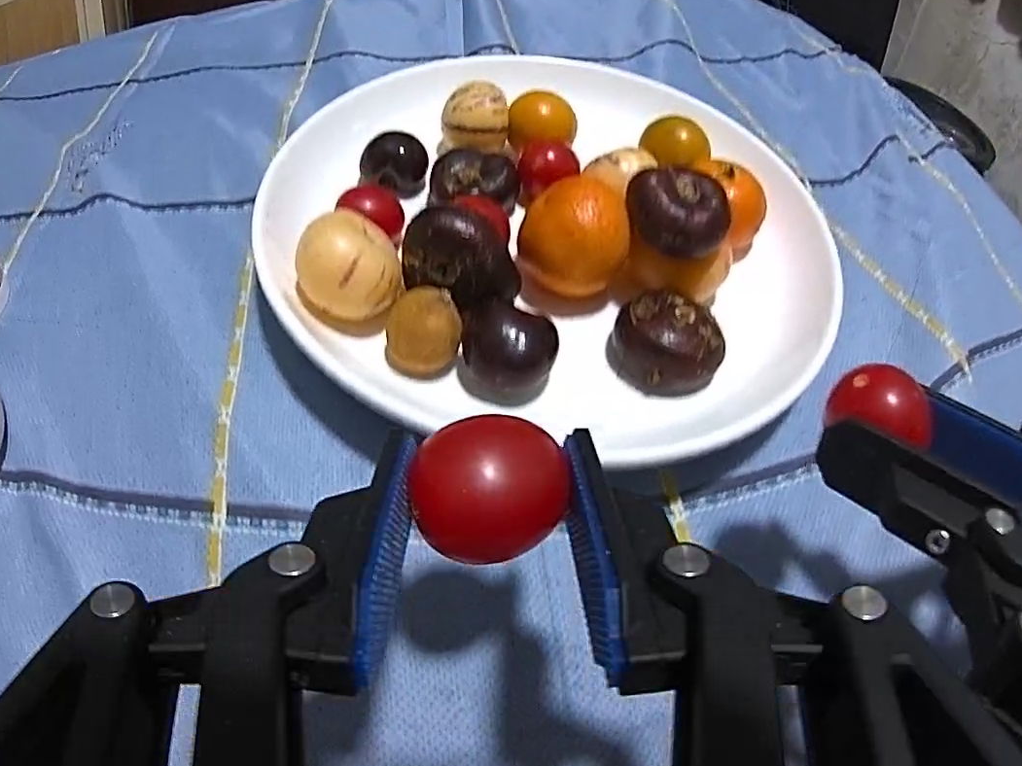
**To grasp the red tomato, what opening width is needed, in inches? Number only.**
1.2

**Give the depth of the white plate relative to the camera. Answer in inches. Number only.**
8.8

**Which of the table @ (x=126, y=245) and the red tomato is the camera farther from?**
table

